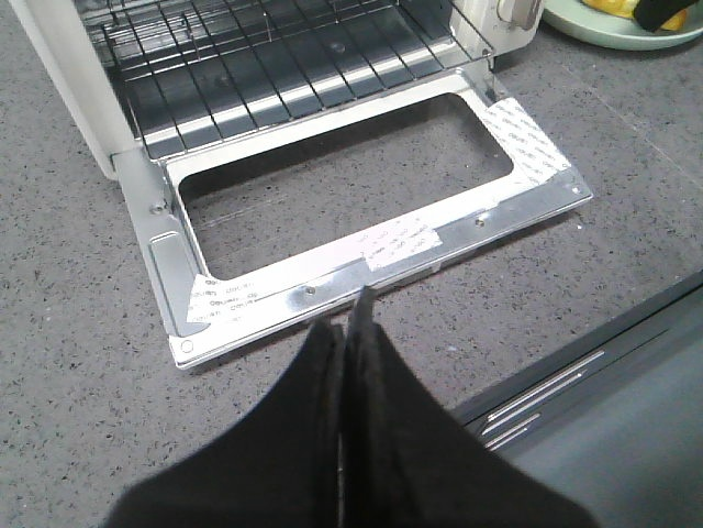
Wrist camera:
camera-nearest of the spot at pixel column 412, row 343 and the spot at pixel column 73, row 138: spot at pixel column 412, row 343
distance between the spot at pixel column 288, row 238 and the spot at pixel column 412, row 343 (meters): 0.115
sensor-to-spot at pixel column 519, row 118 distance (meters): 0.395
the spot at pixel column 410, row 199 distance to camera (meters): 0.402
